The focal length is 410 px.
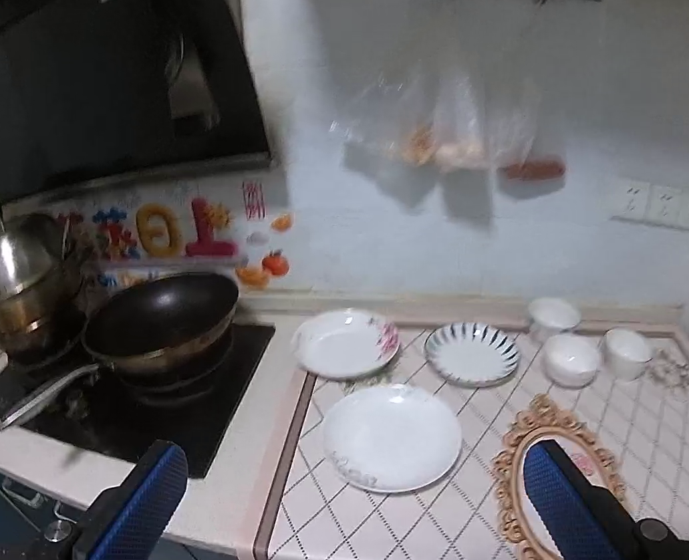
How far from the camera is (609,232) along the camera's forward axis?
2.356ft

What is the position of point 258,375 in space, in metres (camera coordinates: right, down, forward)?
(-0.158, 0.173, 0.728)

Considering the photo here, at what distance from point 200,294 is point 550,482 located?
0.77 meters

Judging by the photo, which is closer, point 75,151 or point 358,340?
point 75,151

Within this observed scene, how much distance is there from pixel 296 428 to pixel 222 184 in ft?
1.64

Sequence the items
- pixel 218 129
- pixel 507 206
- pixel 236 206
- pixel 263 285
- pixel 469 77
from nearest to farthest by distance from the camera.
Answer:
pixel 469 77
pixel 218 129
pixel 507 206
pixel 236 206
pixel 263 285

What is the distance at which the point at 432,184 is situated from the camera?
74.2 centimetres

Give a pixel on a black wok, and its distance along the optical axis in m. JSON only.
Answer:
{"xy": [165, 321], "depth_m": 0.778}

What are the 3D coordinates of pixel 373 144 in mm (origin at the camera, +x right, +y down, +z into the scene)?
(48, -228, 659)

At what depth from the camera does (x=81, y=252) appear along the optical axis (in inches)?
30.54

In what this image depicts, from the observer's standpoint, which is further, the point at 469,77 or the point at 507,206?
the point at 507,206

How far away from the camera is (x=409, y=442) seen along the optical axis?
558 mm

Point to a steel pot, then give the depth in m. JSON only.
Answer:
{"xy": [11, 277], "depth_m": 0.617}

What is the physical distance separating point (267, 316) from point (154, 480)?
81.9 cm

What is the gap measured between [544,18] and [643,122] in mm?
274

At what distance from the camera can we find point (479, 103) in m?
0.58

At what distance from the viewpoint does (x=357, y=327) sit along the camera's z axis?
844 mm

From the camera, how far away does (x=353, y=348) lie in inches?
30.84

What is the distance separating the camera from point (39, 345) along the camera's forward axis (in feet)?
2.25

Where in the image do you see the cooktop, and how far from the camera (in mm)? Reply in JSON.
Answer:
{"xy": [138, 404], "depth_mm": 655}

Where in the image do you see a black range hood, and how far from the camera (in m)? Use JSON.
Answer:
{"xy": [85, 50], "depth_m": 0.471}
